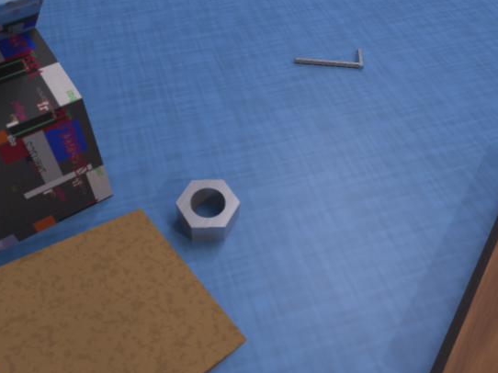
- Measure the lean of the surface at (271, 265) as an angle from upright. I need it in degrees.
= 90
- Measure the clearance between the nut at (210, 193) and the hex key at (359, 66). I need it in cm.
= 13.9
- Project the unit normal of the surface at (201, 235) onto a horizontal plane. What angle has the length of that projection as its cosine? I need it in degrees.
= 0
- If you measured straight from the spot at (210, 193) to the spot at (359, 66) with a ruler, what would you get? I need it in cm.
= 17.1
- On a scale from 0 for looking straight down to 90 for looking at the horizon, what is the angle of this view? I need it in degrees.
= 35
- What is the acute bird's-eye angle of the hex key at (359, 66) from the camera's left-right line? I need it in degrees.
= 4
